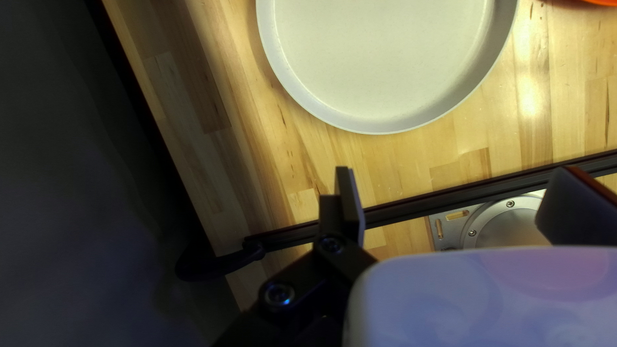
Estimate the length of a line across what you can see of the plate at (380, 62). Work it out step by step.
Physical span ≈ 22.4 cm
Opposite edges: (271, 67), (492, 67)
Apparent span = 492 - 271 = 221 px
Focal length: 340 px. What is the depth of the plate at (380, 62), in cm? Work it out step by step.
Distance from the camera = focal length * physical span / apparent span = 340 * 22.4 / 221 = 34.5 cm
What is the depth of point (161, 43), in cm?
36.4
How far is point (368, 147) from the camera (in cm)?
39.9
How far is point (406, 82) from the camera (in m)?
0.367
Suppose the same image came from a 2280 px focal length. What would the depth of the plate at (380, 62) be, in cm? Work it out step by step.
Distance from the camera = focal length * physical span / apparent span = 2280 * 22.4 / 221 = 231.1 cm
